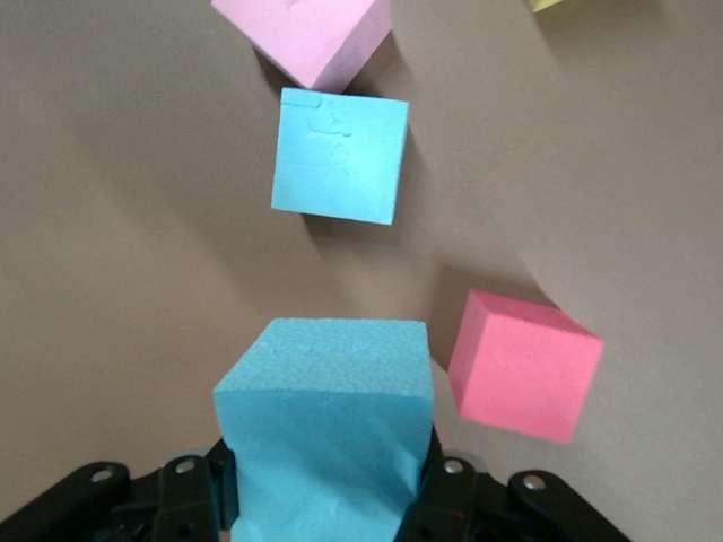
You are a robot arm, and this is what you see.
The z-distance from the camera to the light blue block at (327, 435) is 0.123 m.
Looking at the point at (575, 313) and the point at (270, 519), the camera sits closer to the point at (270, 519).
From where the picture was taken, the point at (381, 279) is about 0.281 m away.
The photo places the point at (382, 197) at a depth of 0.214 m.
